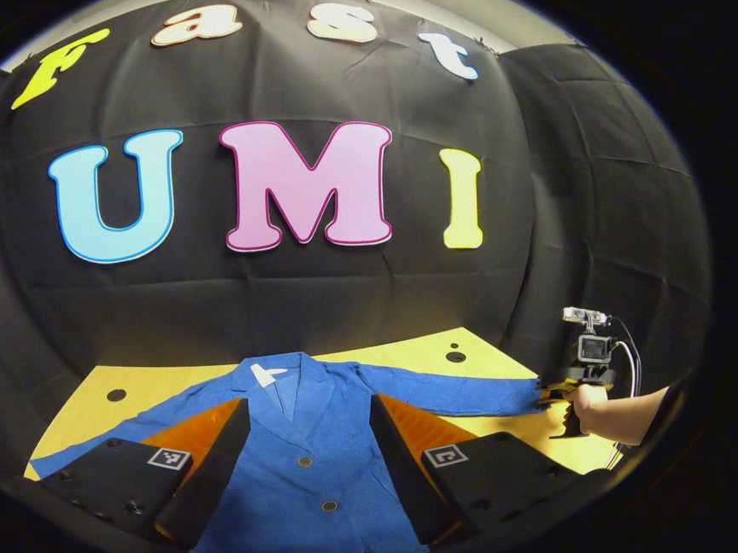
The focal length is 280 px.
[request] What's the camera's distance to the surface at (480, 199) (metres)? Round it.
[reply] I'd estimate 0.73 m.
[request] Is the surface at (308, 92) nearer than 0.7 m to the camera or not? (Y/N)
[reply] Y
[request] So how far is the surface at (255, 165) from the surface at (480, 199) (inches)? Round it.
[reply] About 24 in.
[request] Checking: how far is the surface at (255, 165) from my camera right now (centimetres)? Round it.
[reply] Close to 47 cm.
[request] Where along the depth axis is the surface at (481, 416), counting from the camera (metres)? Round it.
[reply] 0.43 m or so.
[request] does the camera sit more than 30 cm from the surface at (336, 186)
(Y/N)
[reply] Y
